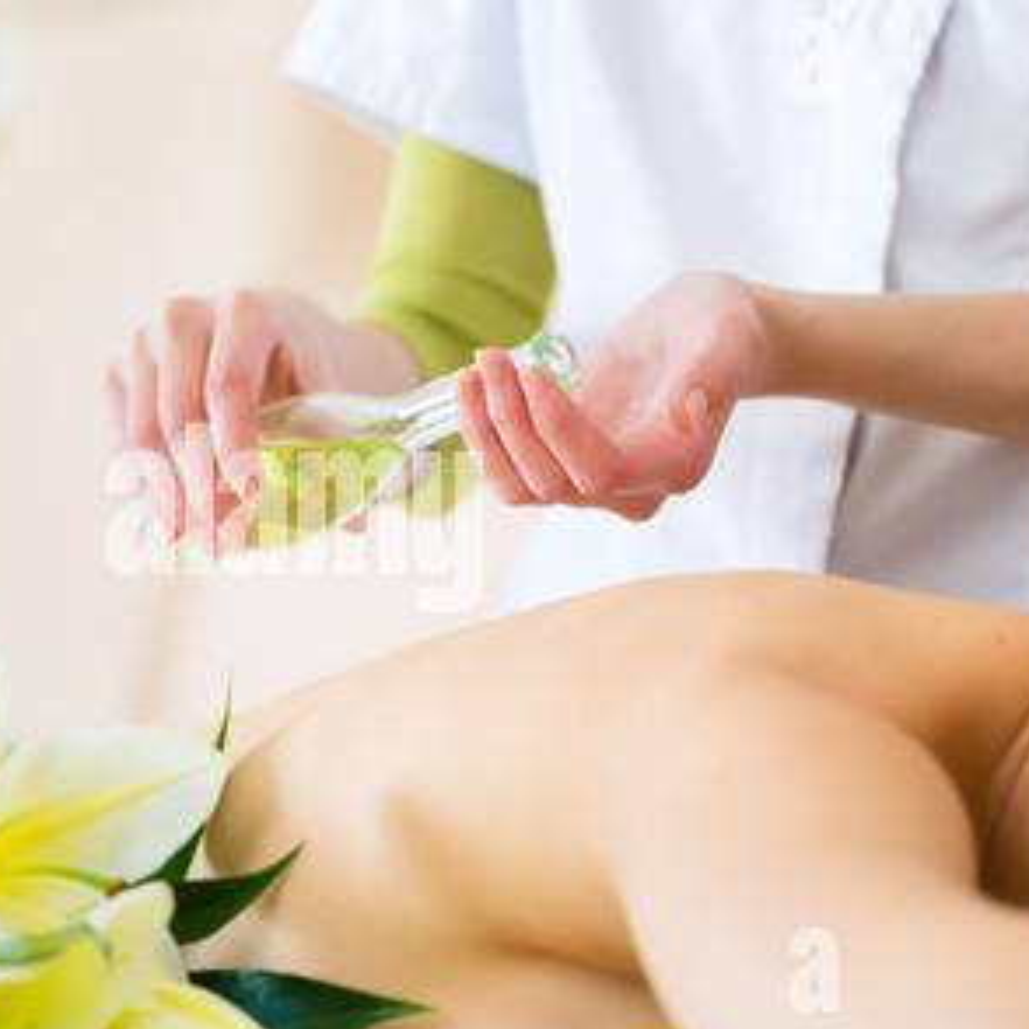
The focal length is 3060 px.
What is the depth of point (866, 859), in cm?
115.0
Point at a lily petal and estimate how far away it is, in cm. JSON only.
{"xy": [99, 799], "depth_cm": 127.9}
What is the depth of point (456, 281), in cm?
223.7
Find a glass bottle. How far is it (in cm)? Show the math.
Pixel: (362, 442)
Edges: (257, 502), (565, 341)
Apparent size = sqrt((565 - 257)^2 + (502 - 341)^2) = 348 px
Real size: about 19.8 cm
Depth = focal length * real size / apparent size = 3060 * 19.8 / 348 = 174.1 cm
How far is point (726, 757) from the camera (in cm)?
118.5
